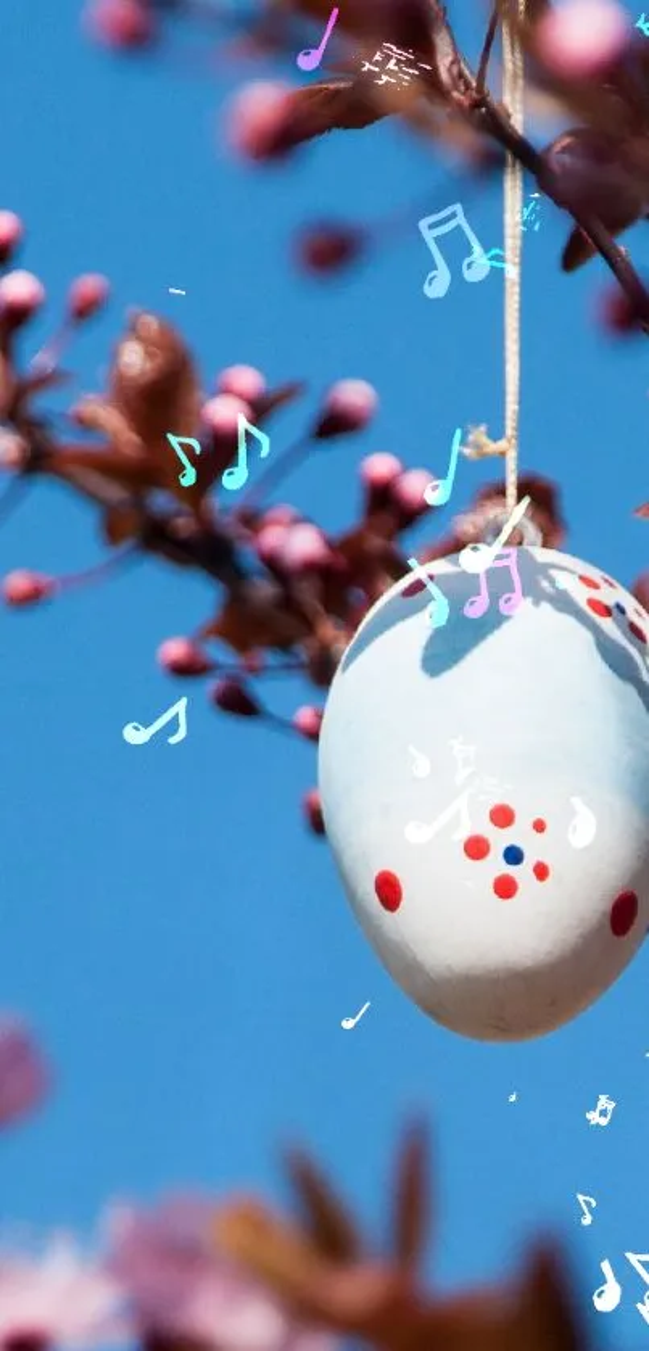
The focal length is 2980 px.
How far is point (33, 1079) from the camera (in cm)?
42.3
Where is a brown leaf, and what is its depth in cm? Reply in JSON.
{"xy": [322, 1210], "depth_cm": 38.5}
